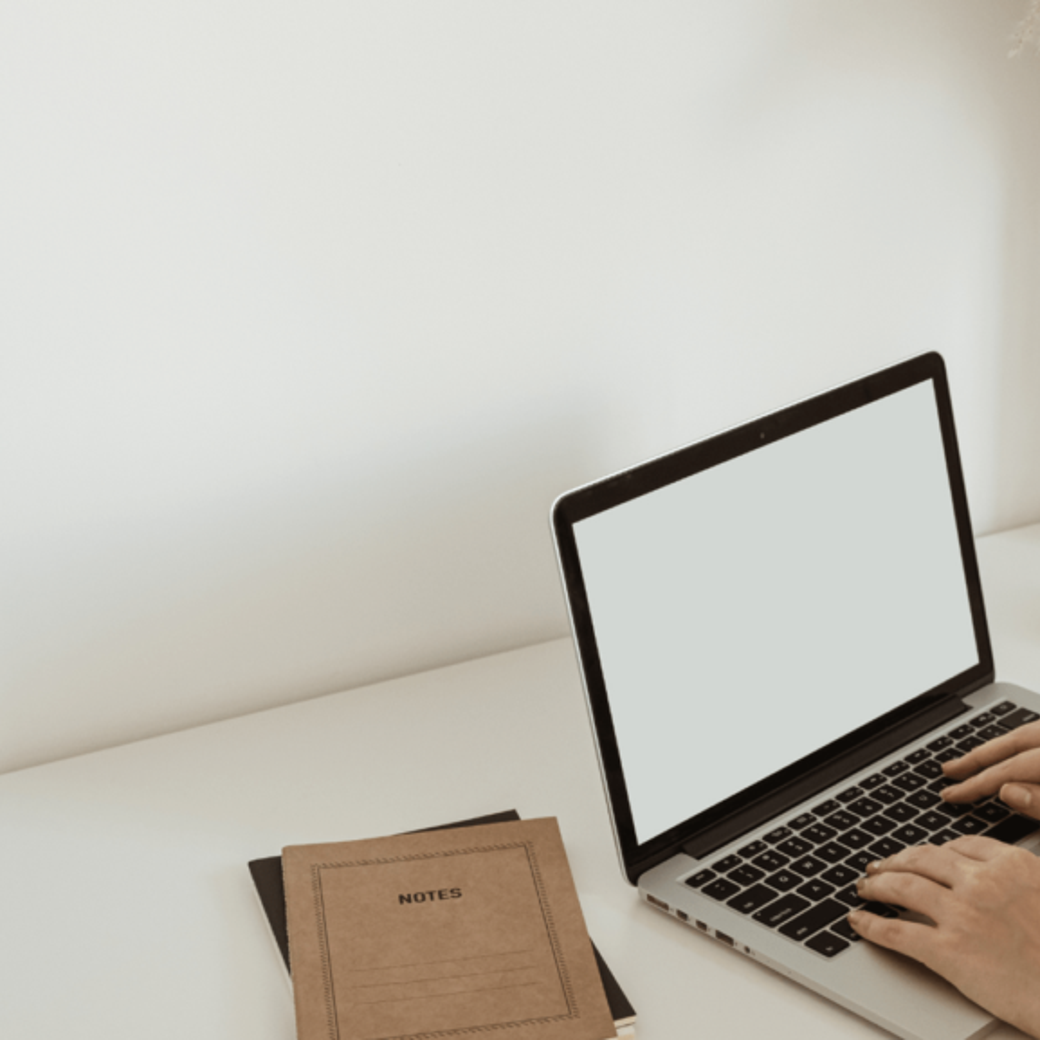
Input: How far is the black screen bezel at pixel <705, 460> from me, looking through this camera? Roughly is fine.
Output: 1.3 m
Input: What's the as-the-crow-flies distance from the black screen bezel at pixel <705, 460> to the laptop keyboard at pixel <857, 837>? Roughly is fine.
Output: 0.2 m
